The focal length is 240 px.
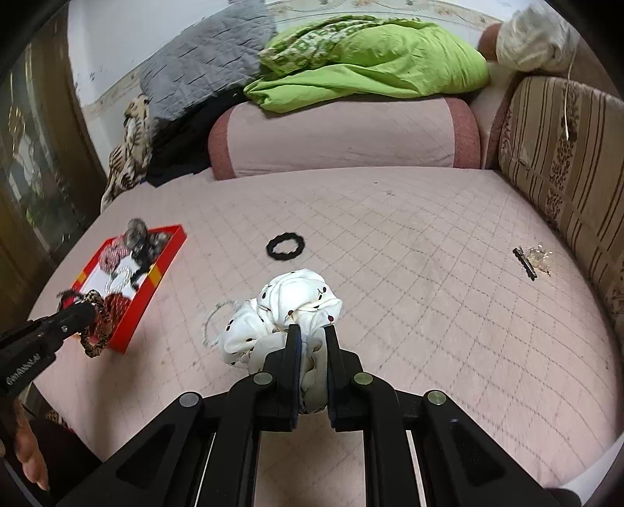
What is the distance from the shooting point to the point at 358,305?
10.57 inches

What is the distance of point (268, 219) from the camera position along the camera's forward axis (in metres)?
0.42

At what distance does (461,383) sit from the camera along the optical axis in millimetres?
175

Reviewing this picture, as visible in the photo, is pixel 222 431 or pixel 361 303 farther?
pixel 361 303

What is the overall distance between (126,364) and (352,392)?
31.4 centimetres

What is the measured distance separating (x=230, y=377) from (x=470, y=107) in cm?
86.3

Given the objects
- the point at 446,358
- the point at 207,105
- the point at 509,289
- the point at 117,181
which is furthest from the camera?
the point at 117,181

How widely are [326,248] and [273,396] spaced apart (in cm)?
28.6

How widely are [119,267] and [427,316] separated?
1.796 ft

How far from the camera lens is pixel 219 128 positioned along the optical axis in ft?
1.96

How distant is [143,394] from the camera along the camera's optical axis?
203 mm

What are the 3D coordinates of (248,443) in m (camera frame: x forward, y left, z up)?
(0.050, 0.016, -0.047)

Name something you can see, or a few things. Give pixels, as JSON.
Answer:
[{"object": "black hair tie", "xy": [286, 246]}, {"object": "striped cushion", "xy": [566, 156]}, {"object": "green cloth", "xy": [371, 66]}]

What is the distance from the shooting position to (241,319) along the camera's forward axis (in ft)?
0.45

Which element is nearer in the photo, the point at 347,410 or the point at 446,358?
the point at 347,410

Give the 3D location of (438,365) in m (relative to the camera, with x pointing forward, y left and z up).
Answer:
(0.196, -0.129, -0.094)

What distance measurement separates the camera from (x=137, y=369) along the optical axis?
22.9cm

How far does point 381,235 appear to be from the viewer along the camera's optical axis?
1.143 ft
